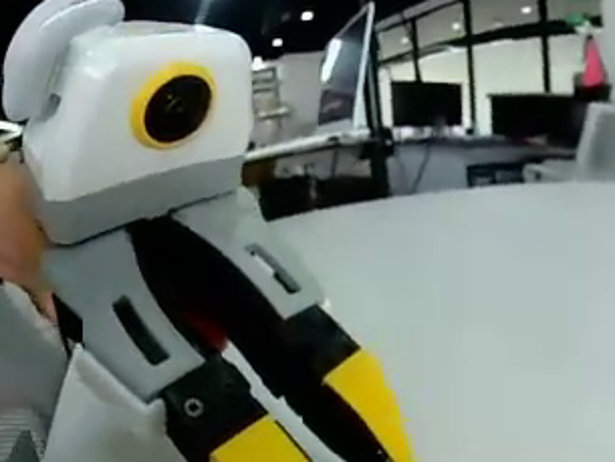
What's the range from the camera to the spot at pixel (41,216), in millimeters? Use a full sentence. The estimated depth of the spot at pixel (41,216) from the camera is 114 millimetres.
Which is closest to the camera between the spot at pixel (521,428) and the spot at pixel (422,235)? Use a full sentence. Looking at the spot at pixel (521,428) and the spot at pixel (422,235), what sits nearer the lens is the spot at pixel (521,428).
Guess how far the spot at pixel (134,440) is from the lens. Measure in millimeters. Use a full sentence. In this image, the depth of the spot at pixel (134,440) is roughly 185 millimetres.
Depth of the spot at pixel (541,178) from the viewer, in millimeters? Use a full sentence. Seen from the camera, the spot at pixel (541,178) lies at a depth of 1621 millimetres.
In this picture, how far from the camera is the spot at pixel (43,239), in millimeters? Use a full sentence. The distance between the lens and the spot at pixel (43,239) is 125 millimetres.
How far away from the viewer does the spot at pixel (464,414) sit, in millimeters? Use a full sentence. The camera sees the spot at pixel (464,414) at a depth of 169 millimetres.
